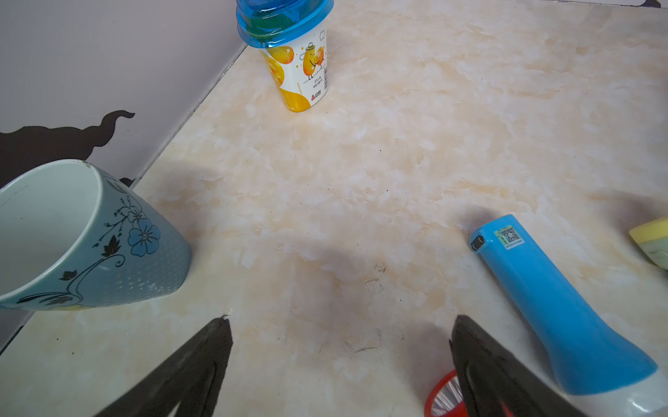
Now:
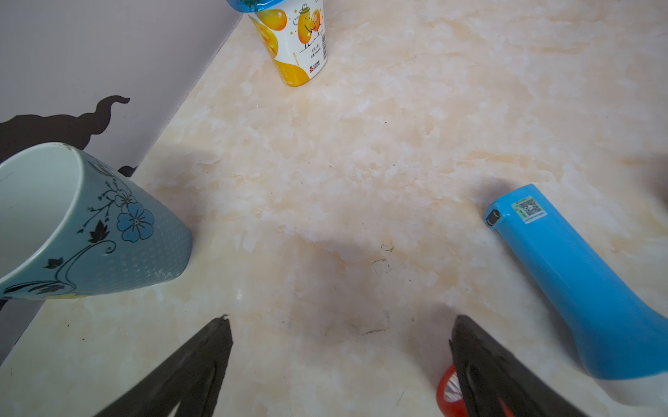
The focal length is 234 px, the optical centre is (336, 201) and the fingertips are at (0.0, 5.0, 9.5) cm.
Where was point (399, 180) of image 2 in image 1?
[392, 205]
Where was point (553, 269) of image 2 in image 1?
[529, 293]
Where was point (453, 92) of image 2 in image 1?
[441, 126]
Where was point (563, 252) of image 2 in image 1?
[538, 277]
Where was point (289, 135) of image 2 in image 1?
[290, 157]
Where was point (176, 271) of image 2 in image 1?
[174, 285]
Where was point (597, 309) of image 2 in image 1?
[567, 329]
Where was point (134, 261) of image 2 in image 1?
[139, 275]
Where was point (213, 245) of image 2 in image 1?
[212, 260]
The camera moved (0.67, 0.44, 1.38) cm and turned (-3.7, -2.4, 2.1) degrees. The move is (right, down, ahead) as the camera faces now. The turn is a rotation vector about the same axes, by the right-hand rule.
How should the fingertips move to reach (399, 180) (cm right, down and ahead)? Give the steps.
Same point in image 1: (392, 205)
Lens distortion: small
Corrected for the turn = (392, 205) rotated by (3.7, 2.4, -2.1) degrees = (402, 188)
Disparity in y = 188 − 180 = 8 px, too small to triangulate
Estimated depth ≈ 21.0 cm
Right of the camera = (x − centre x) × depth ÷ focal length = (399 − 336) × 21.0 ÷ 234 = 5.7 cm
Down from the camera = (y − centre y) × depth ÷ focal length = (180 − 201) × 21.0 ÷ 234 = -1.9 cm
Offset = (right, down, depth) − fingertips = (5.7, -1.9, 21.0) − (0.0, 5.0, 9.5) = (5.7, -6.9, 11.5) cm
Would closing now pinch that exact spot? no
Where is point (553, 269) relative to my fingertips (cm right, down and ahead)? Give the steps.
Same point in image 1: (529, 293)
Lens distortion: small, but non-square pixels can throw off triangulation
Estimated depth ≈ 14.5 cm
Right of the camera ≈ 13.5 cm
Down from the camera ≈ 4.0 cm
Offset = (right, down, depth) − fingertips = (13.5, 4.0, 14.5) − (0.0, 5.0, 9.5) = (13.5, -1.0, 5.0) cm
Would closing now pinch that exact spot? no
